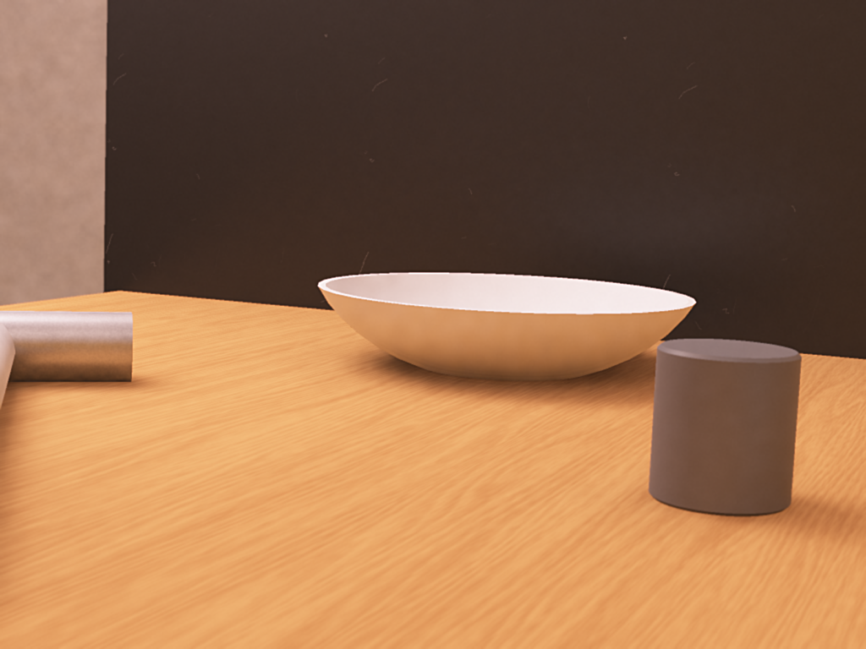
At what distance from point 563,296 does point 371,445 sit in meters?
0.26

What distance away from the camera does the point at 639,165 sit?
73.7 centimetres

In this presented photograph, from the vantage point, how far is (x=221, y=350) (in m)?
0.65

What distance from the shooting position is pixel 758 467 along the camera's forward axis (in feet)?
1.25

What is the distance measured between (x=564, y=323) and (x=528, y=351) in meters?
0.02

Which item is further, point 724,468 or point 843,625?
point 724,468

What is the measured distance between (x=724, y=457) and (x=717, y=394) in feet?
0.06

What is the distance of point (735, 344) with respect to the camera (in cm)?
40.4

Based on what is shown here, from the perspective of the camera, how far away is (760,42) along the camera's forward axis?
2.320 ft

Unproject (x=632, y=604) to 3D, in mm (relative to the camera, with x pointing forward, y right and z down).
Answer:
(304, 42, 59)

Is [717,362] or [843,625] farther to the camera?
[717,362]

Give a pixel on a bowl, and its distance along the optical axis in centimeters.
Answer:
[505,332], 55.3 centimeters

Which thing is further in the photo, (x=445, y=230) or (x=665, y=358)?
(x=445, y=230)

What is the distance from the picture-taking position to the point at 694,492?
384 millimetres

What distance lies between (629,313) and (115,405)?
199 millimetres

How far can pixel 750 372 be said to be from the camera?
14.83 inches

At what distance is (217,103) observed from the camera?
32.78 inches

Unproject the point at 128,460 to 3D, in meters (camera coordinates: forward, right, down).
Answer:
(0.420, -0.089, 0.040)
